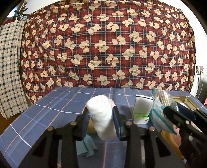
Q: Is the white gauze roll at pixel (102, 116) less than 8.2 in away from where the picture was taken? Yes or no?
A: Yes.
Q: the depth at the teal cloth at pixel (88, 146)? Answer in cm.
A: 12.8 cm.
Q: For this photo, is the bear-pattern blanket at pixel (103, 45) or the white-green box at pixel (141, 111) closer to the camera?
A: The white-green box.
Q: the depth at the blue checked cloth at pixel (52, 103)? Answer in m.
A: 0.308 m.
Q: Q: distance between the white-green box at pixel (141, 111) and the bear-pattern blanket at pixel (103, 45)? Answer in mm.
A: 366 mm.
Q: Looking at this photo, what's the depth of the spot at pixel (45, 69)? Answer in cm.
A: 50.8 cm.
